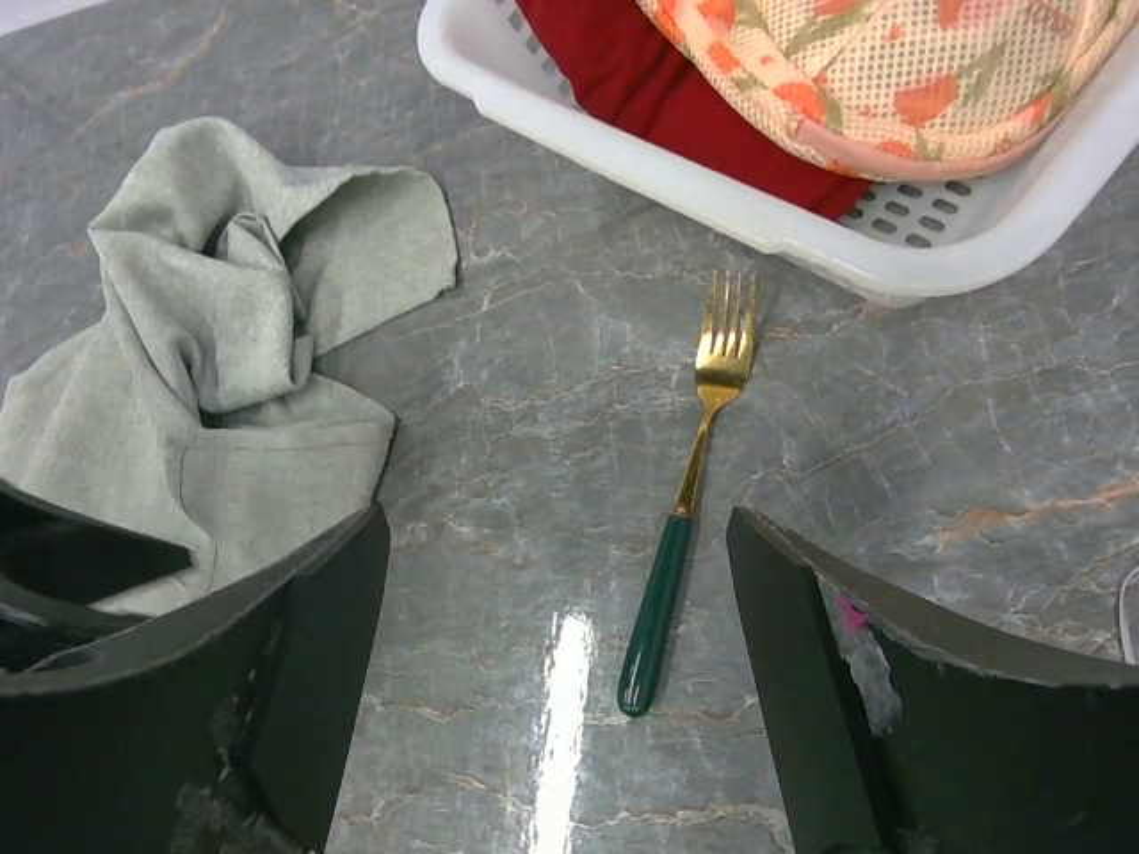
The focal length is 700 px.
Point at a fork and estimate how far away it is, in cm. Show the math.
Pixel: (725, 351)
Edge pixels: (641, 713), (741, 278)
Span in pixels = √((741 - 641)² + (713 - 278)²) = 446 px
Actual span ≈ 19.6 cm
Depth = focal length · actual span / span in pixels = 700 · 19.6 / 446 = 30.8 cm
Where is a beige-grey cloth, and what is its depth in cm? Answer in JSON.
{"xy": [184, 426], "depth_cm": 40.3}
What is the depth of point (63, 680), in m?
0.063
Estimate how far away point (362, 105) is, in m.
0.460
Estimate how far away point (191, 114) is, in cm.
53.3
